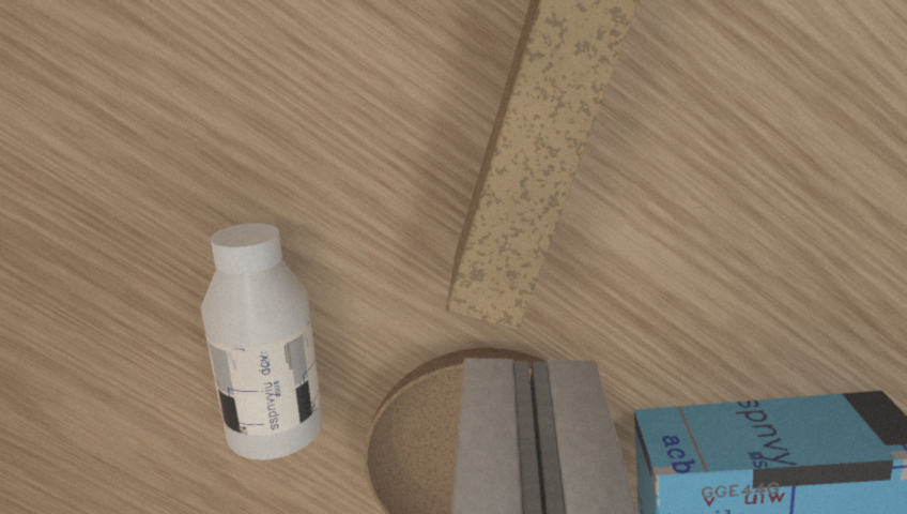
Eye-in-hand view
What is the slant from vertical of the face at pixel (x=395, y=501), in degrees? 10
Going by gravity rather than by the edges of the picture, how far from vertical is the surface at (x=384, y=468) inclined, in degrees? 22
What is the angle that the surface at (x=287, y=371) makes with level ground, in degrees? 46
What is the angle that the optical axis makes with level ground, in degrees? 66
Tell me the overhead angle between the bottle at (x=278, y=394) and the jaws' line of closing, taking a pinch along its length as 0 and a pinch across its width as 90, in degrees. 89
